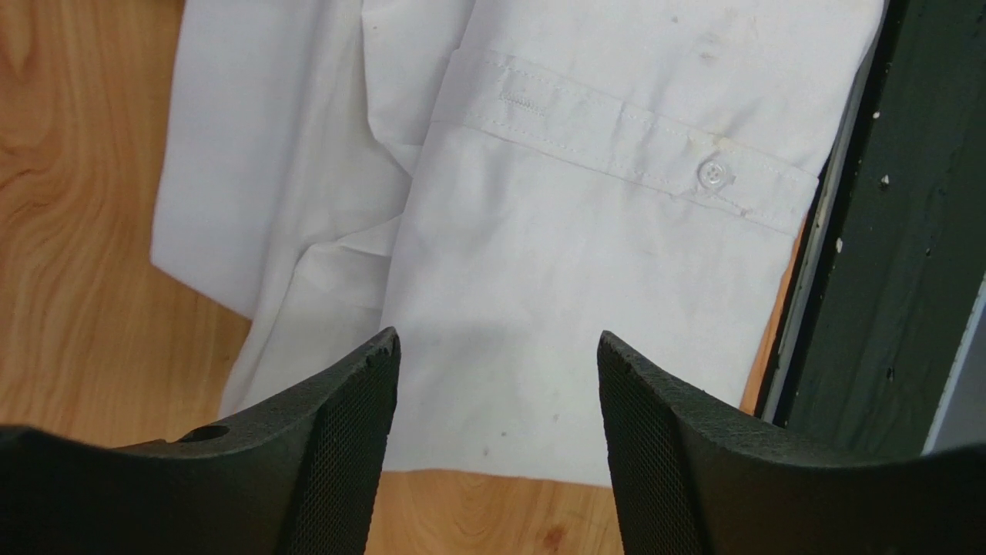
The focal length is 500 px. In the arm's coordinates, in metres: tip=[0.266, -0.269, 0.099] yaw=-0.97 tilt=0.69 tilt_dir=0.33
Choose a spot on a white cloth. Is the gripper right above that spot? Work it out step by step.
White cloth: pixel (614, 168)
Spot straight below the gripper: (472, 304)
Gap right in the picture ≈ 0.056 m
Gap up in the picture ≈ 0.052 m
Picture right, in the arm's axes = (cos(yaw), sin(yaw)) = (cos(-0.97), sin(-0.97)) = (0.565, -0.825)
Picture up, in the arm's axes = (-sin(yaw), cos(yaw)) = (0.825, 0.565)
Move = gap right * picture right + gap up * picture up = 0.056 * (0.565, -0.825) + 0.052 * (0.825, 0.565) = (0.075, -0.017) m
Goal = tip + move = (0.266, -0.269) + (0.075, -0.017) = (0.341, -0.286) m
Distance to move = sqrt(0.075^2 + (-0.017)^2) = 0.077 m
Lined up (within 0.02 m)? 0.077 >= 0.02, so no
